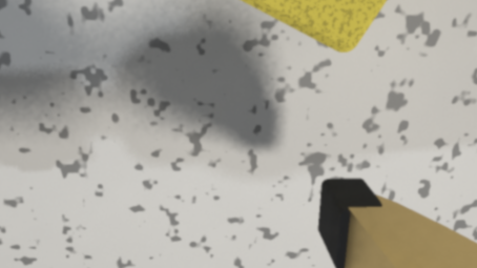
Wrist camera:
Q1. The spot at pixel [446, 196] - right of the hand or not?
(A) No (B) Yes
A1. B

Q2. Left or right of the claw is the spot at pixel [418, 47]?
(A) right (B) left
A2. A

Q3. How far forward until the jaws are level with the spot at pixel [52, 73]?
(A) 0.014 m (B) 0.028 m (C) 0.057 m
A3. B

Q4. On which side, left or right, of the fingers is the spot at pixel [52, 73]?
(A) right (B) left
A4. B

Q5. If we only count the gripper's forward direction, how far is the spot at pixel [418, 47] from the fingertips?
(A) 0.007 m (B) 0.011 m (C) 0.018 m (D) 0.031 m
A5. D

Q6. Should the arm shift up or down, in the image from its camera, to be aimed at the spot at pixel [418, 47]?
(A) down (B) up
A6. B

Q7. Give the up/down error between the gripper's forward axis and the spot at pixel [52, 73], measured in the wrist camera view.
(A) 0.029 m up (B) 0.029 m down
A7. A

